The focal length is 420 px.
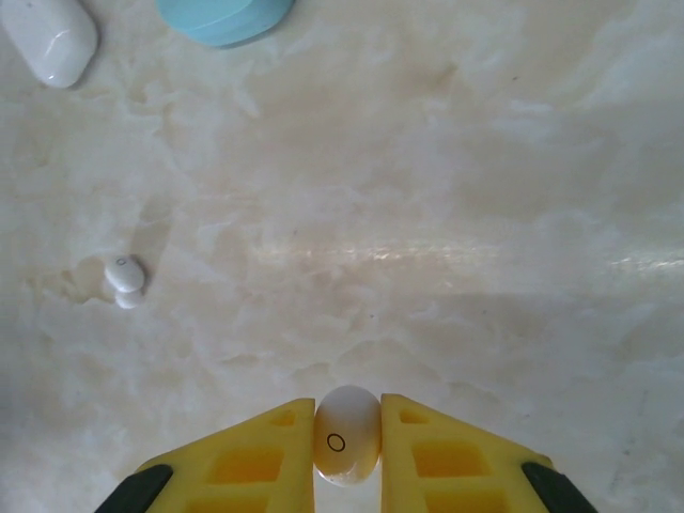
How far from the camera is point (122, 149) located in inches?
8.73

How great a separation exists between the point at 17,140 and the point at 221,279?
17.5 cm

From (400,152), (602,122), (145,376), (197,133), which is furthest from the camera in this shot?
(145,376)

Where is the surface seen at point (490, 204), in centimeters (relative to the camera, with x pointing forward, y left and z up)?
(15.1, -5.3, 2.0)

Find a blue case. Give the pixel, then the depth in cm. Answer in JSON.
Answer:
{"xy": [224, 16], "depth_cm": 16.5}

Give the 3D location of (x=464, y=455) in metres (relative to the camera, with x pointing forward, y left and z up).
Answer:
(0.070, -0.020, -0.033)

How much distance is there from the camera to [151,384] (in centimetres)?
22.7

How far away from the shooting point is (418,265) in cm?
16.3

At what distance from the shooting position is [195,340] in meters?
0.212

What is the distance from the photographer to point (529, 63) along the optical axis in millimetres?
142

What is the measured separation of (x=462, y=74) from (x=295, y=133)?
0.232 feet

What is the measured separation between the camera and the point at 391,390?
17.2 centimetres

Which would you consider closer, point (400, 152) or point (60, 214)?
point (400, 152)

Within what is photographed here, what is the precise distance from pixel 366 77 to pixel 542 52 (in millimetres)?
63

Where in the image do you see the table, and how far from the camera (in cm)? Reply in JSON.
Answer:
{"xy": [502, 213], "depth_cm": 14.9}

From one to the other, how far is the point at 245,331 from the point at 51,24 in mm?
180

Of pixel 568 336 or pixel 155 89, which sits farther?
pixel 155 89

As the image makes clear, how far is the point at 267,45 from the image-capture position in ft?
0.596

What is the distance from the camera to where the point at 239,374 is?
0.664 ft
